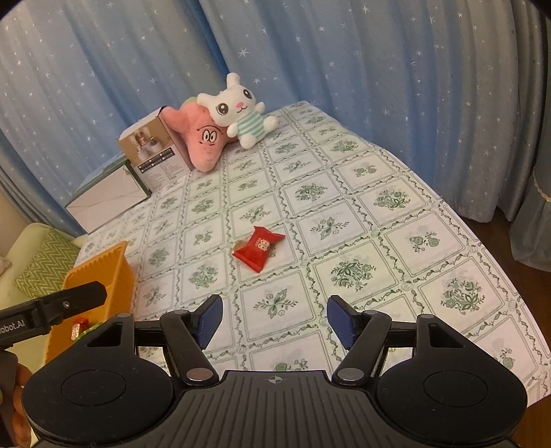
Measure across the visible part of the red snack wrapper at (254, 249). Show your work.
True span: about 5.9 cm
Edge pixels: (245, 264), (268, 230)
Span in the image = sqrt((268 - 245)^2 + (264 - 230)^2) = 41 px
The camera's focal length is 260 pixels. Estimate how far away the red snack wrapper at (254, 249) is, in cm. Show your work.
Depth = focal length * true span / span in the image = 260 * 5.9 / 41 = 37.4 cm
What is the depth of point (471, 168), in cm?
87.1
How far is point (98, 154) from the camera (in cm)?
89.1
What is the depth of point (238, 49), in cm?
60.4
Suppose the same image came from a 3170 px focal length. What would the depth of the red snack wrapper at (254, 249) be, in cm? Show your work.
Depth = focal length * true span / span in the image = 3170 * 5.9 / 41 = 456.2 cm
